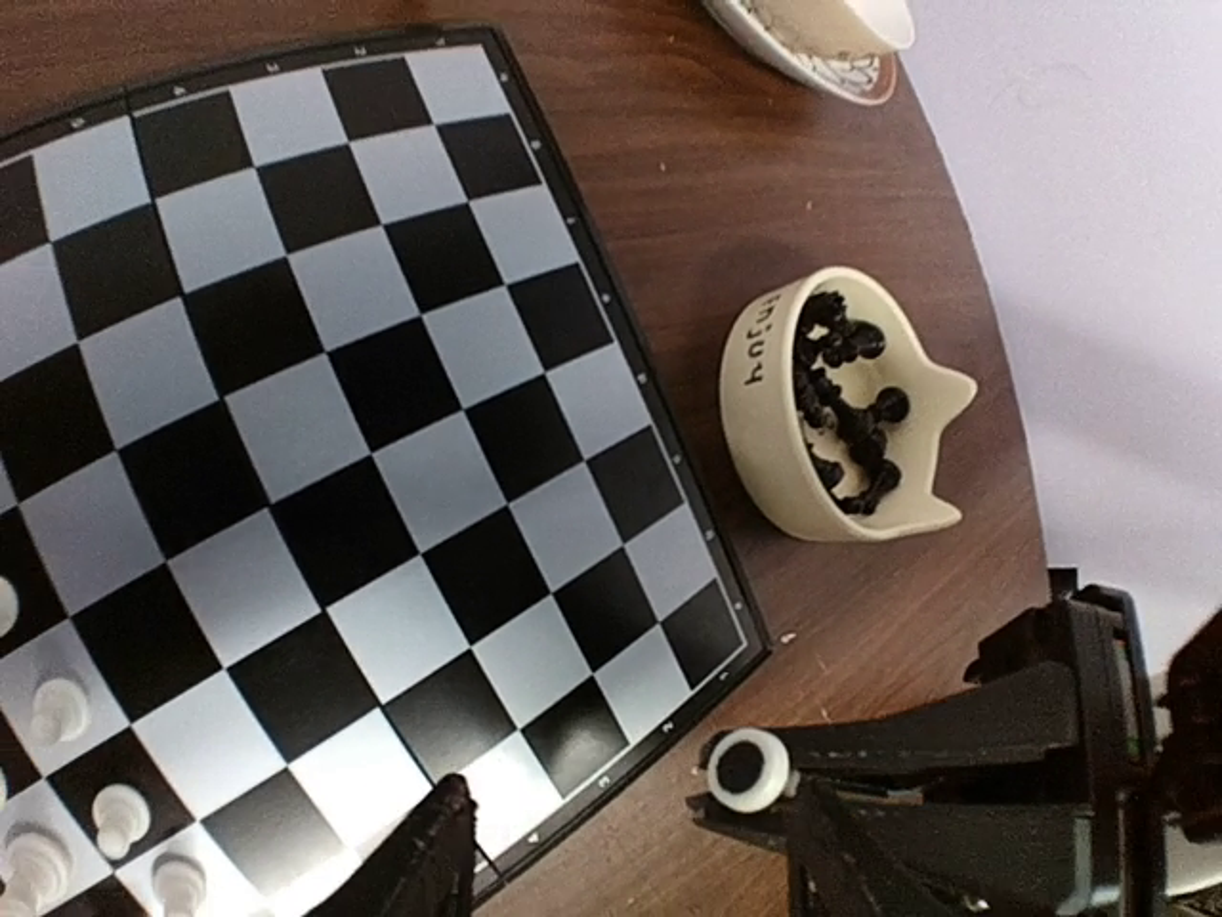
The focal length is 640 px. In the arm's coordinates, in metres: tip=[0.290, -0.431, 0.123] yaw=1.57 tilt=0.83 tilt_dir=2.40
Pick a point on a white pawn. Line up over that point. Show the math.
White pawn: at (121, 810)
Going straight down, the gripper lands at: (430, 701)
Gap right in the image ≈ -0.091 m
Gap up in the image ≈ -0.029 m
Image right, in the arm's axes = (cos(yaw), sin(yaw)) = (cos(1.57), sin(1.57)) = (0.001, 1.000)
Image up, in the arm's axes = (-sin(yaw), cos(yaw)) = (-1.000, 0.001)
Move = gap right × image right + gap up × image up = -0.091 × (0.001, 1.000) + (-0.029) × (-1.000, 0.001) = (0.029, -0.091) m
New position = tip + move = (0.290, -0.431) + (0.029, -0.091) = (0.319, -0.522) m
Distance to move = √(0.029² + (-0.091)²) = 0.096 m
Lined up before the move (within 0.02 m)? 0.096 ≥ 0.02, so no
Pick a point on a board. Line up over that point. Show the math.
Board: at (358, 533)
Going straight down, the gripper lands at: (430, 701)
Gap right in the image ≈ -0.023 m
Gap up in the image ≈ 0.048 m
Image right, in the arm's axes = (cos(yaw), sin(yaw)) = (cos(1.57), sin(1.57)) = (0.001, 1.000)
Image up, in the arm's axes = (-sin(yaw), cos(yaw)) = (-1.000, 0.001)
Move = gap right × image right + gap up × image up = -0.023 × (0.001, 1.000) + 0.048 × (-1.000, 0.001) = (-0.048, -0.023) m
New position = tip + move = (0.290, -0.431) + (-0.048, -0.023) = (0.242, -0.454) m
Distance to move = √((-0.048)² + (-0.023)²) = 0.053 m
Lined up before the move (within 0.02 m)? 0.053 ≥ 0.02, so no
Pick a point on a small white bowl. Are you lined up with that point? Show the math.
Small white bowl: at (766, 430)
Going straight down, the gripper lands at: (430, 701)
Gap right in the image ≈ 0.129 m
Gap up in the image ≈ 0.096 m
Image right, in the arm's axes = (cos(yaw), sin(yaw)) = (cos(1.57), sin(1.57)) = (0.001, 1.000)
Image up, in the arm's axes = (-sin(yaw), cos(yaw)) = (-1.000, 0.001)
Move = gap right × image right + gap up × image up = 0.129 × (0.001, 1.000) + 0.096 × (-1.000, 0.001) = (-0.096, 0.129) m
New position = tip + move = (0.290, -0.431) + (-0.096, 0.129) = (0.194, -0.302) m
Distance to move = √((-0.096)² + 0.129²) = 0.161 m
Lined up (within 0.02 m)? 0.161 ≥ 0.02, so no
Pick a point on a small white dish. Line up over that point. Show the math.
Small white dish: at (863, 81)
Going straight down, the gripper lands at: (430, 701)
Gap right in the image ≈ 0.248 m
Gap up in the image ≈ 0.357 m
Image right, in the arm's axes = (cos(yaw), sin(yaw)) = (cos(1.57), sin(1.57)) = (0.001, 1.000)
Image up, in the arm's axes = (-sin(yaw), cos(yaw)) = (-1.000, 0.001)
Move = gap right × image right + gap up × image up = 0.248 × (0.001, 1.000) + 0.357 × (-1.000, 0.001) = (-0.357, 0.248) m
New position = tip + move = (0.290, -0.431) + (-0.357, 0.248) = (-0.067, -0.183) m
Distance to move = √((-0.357)² + 0.248²) = 0.435 m
Lined up before the move (within 0.02 m)? 0.435 ≥ 0.02, so no
